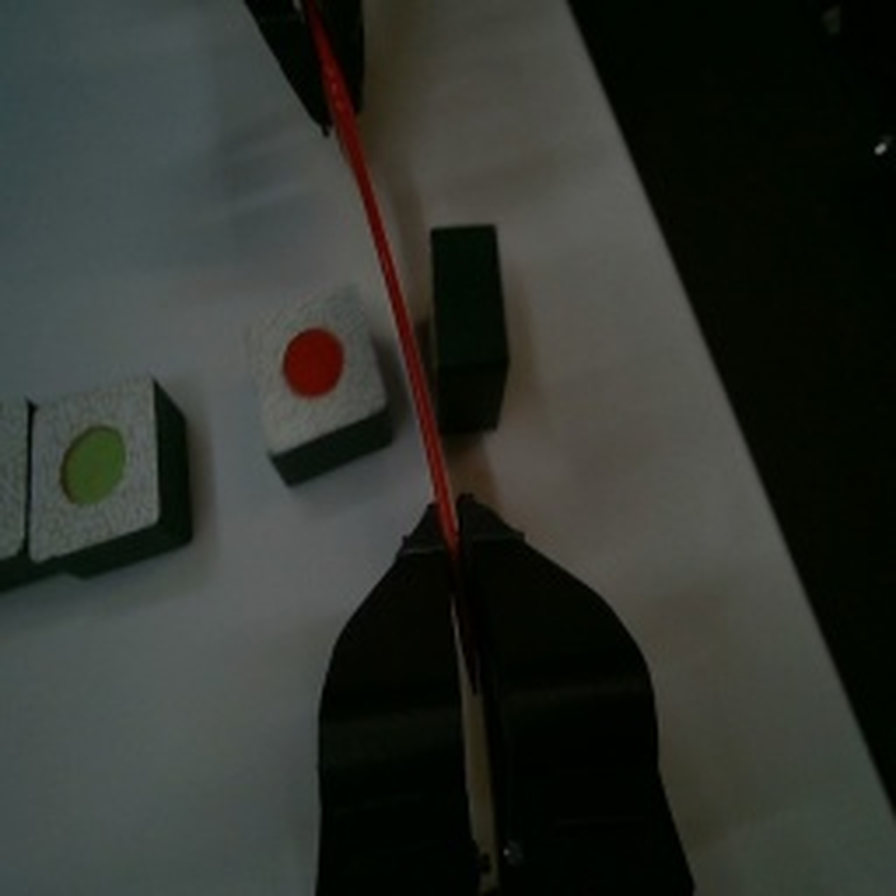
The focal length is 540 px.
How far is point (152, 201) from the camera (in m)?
0.20
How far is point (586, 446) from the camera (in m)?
0.18
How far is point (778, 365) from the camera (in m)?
0.19
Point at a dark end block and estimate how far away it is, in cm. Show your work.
Pixel: (470, 358)
Edge pixels: (432, 329), (505, 329)
Span in the image = 505 - 432 = 73 px
Real span ≈ 2.0 cm
Distance = focal length × real span / span in the image = 540 × 2.0 / 73 = 14.8 cm
